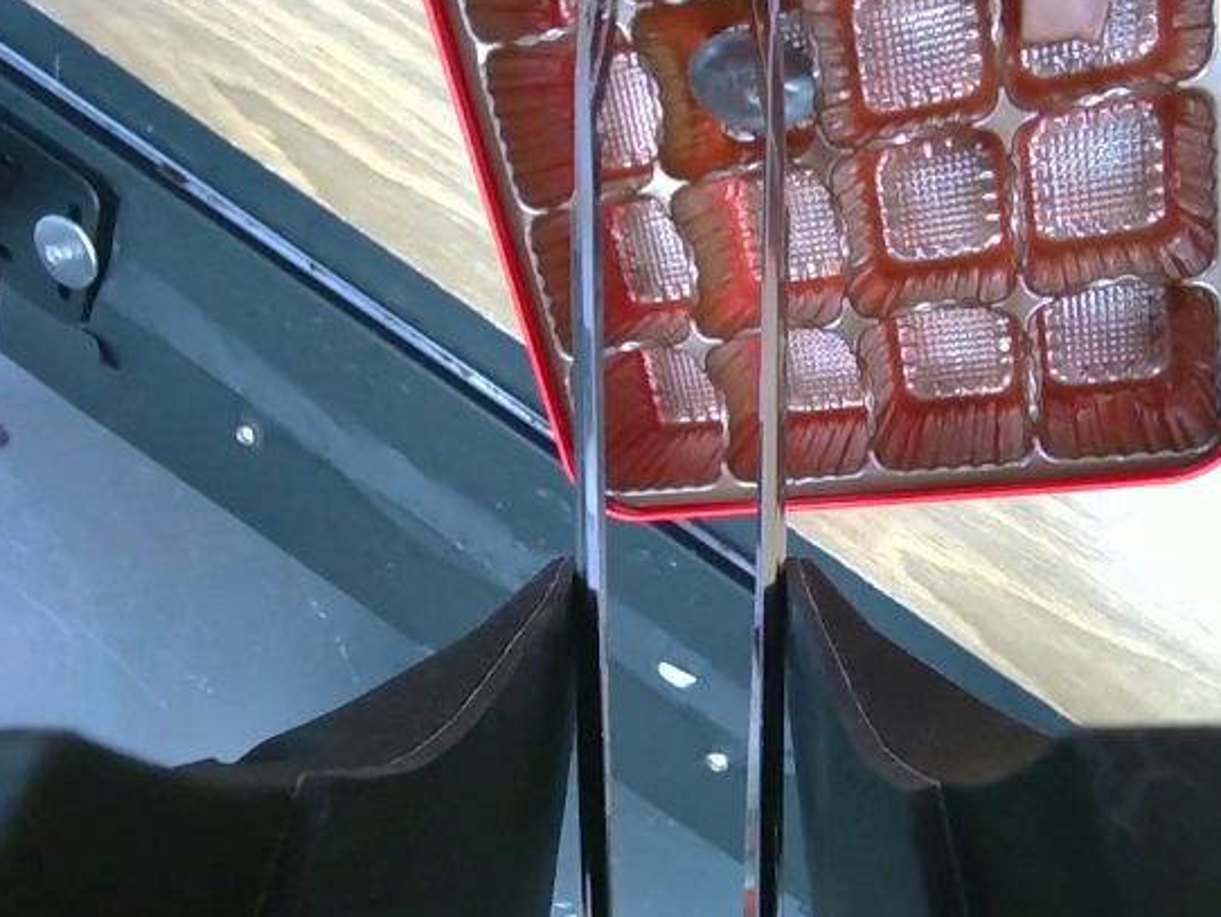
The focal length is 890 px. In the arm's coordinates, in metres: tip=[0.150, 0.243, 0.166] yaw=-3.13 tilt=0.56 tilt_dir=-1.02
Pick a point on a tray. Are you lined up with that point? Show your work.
Tray: at (1023, 260)
Spot straight below the gripper: (839, 355)
Offset right in the picture ≈ 0.051 m
Offset up in the picture ≈ 0.031 m
Picture right, in the arm's axes = (cos(yaw), sin(yaw)) = (cos(-3.13), sin(-3.13)) = (-1.000, -0.012)
Picture up, in the arm's axes = (-sin(yaw), cos(yaw)) = (0.012, -1.000)
Move = offset right * picture right + offset up * picture up = 0.051 * (-1.000, -0.012) + 0.031 * (0.012, -1.000) = (-0.051, -0.032) m
New position = tip + move = (0.150, 0.243) + (-0.051, -0.032) = (0.099, 0.211) m
Distance to move = sqrt((-0.051)^2 + (-0.032)^2) = 0.060 m
Lined up (within 0.02 m)? 0.060 >= 0.02, so no
